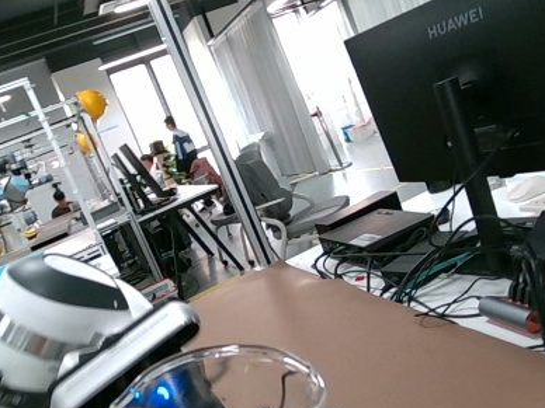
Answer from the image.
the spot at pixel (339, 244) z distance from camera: 1246 mm
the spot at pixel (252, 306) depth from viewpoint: 1168 mm
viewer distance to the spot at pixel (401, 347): 766 mm
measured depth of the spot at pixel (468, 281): 904 mm
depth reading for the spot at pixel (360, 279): 1094 mm
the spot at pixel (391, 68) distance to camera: 1016 mm
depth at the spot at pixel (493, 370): 630 mm
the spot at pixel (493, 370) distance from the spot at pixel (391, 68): 592 mm
